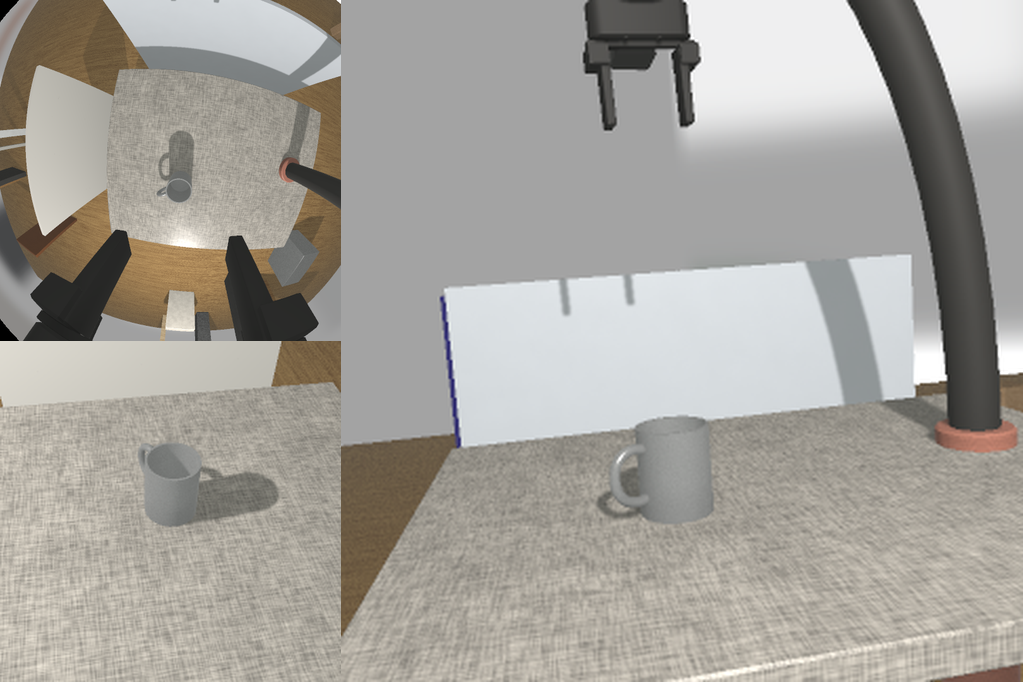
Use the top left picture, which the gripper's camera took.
Q1. How long is a straight line from the fingertips to the mug (millimeters)? Digits only.
A1. 379

